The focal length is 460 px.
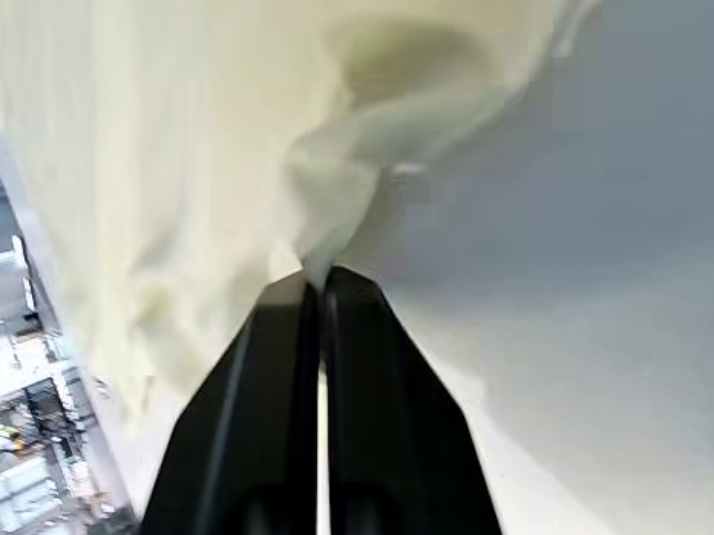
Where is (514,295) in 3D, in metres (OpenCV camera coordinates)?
(0.029, 0.005, 0.086)

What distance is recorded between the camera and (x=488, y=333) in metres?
0.092

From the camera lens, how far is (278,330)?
0.071m

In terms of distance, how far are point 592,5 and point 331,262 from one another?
0.197ft

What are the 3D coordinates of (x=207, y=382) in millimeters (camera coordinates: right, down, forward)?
(-22, 17, 67)

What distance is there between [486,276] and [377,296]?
0.023m

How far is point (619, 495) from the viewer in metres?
0.085

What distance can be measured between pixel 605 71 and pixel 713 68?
1.3 centimetres

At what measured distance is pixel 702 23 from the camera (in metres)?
0.061

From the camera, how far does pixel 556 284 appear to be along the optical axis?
0.266 feet

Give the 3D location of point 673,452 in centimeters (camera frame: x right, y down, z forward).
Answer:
(5.3, 3.1, 7.8)

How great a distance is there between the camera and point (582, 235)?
0.076 metres

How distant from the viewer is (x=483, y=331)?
0.303 feet

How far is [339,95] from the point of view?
0.094 m

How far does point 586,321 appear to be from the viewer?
0.080 metres
